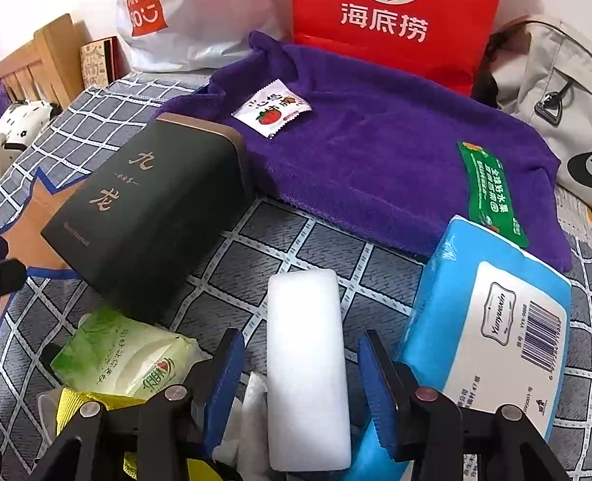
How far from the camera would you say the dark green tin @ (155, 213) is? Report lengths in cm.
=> 13.5 centimeters, roughly.
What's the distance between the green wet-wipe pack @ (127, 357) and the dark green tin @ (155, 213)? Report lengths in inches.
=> approx 2.8 inches
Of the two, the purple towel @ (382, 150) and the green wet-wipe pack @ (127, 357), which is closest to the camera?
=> the green wet-wipe pack
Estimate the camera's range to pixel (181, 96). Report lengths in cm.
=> Pixel (181, 96) sits about 23.5 centimeters away.
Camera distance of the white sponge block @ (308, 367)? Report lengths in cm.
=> Around 9.5 centimeters.
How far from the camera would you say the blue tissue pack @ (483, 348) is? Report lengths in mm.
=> Looks like 97 millimeters.
